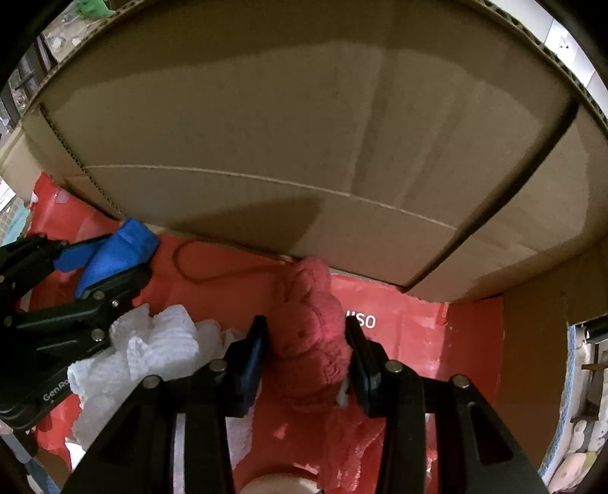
Planning a pinch grasp on the pink plush at <309, 347>: how wide is it in inches?
1.3 inches
Give me the depth of the pink plush at <309, 347>. Answer in inches.
3.5 inches
